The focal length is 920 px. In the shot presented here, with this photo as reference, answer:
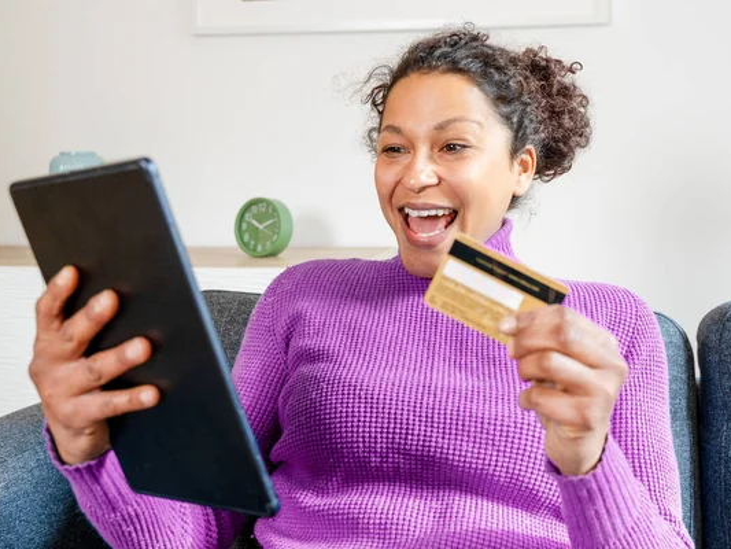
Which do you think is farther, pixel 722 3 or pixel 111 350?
pixel 722 3

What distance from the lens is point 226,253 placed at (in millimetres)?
2098

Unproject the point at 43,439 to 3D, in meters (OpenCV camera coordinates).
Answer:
(-0.45, 0.23, 1.29)

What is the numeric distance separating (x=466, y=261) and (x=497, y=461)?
0.38 meters

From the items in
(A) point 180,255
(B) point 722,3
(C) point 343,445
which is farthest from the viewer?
(B) point 722,3

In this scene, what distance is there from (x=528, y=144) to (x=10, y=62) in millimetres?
1630

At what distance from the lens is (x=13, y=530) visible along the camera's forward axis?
1184mm

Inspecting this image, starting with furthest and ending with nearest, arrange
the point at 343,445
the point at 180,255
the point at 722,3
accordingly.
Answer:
1. the point at 722,3
2. the point at 343,445
3. the point at 180,255

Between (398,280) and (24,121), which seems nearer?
(398,280)

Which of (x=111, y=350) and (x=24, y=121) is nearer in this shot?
(x=111, y=350)

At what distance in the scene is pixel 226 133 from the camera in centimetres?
228

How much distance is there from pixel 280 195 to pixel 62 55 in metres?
0.67

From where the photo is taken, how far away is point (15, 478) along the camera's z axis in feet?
3.97

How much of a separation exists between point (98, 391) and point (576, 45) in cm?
158

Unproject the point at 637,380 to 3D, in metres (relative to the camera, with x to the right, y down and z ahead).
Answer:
(0.33, 0.13, 1.11)

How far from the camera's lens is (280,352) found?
1.25 meters

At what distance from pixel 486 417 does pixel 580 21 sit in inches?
50.2

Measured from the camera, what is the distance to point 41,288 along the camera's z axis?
1.89 meters

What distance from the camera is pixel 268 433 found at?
1.25 metres

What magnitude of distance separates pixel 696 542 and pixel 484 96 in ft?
2.31

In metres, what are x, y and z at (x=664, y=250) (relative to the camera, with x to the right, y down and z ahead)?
(0.69, -0.06, 2.10)

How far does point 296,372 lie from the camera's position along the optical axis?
3.94ft

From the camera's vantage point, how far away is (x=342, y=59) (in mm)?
2203
